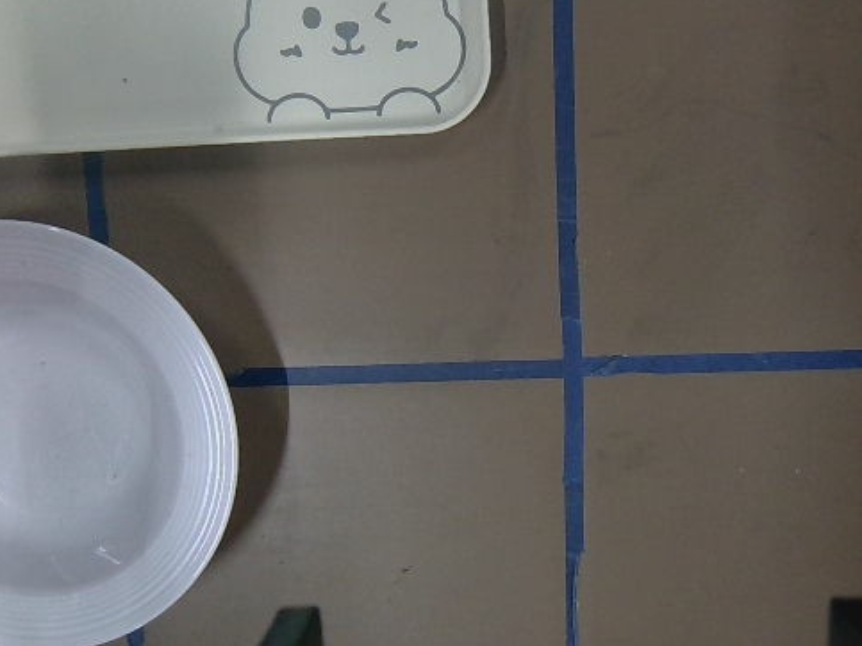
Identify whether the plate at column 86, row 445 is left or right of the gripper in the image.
left
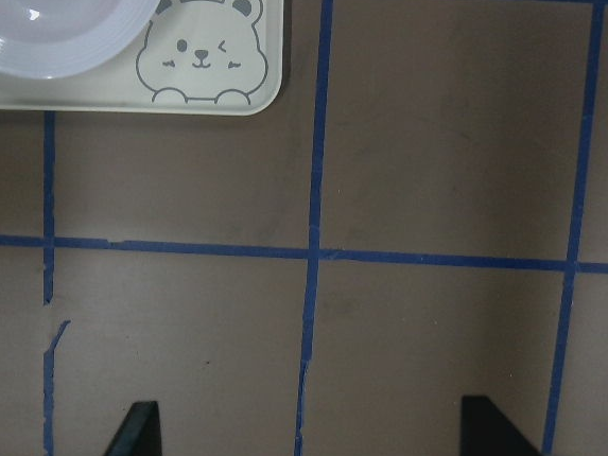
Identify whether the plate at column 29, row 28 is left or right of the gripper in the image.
left
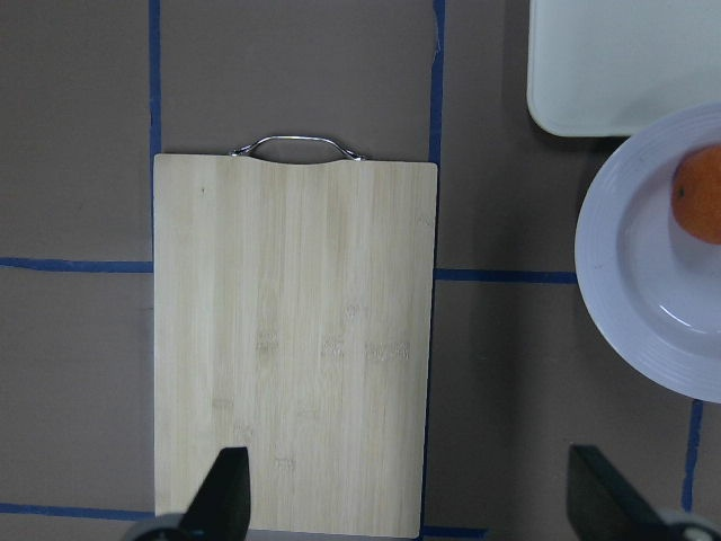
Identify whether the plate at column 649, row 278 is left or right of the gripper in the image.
right
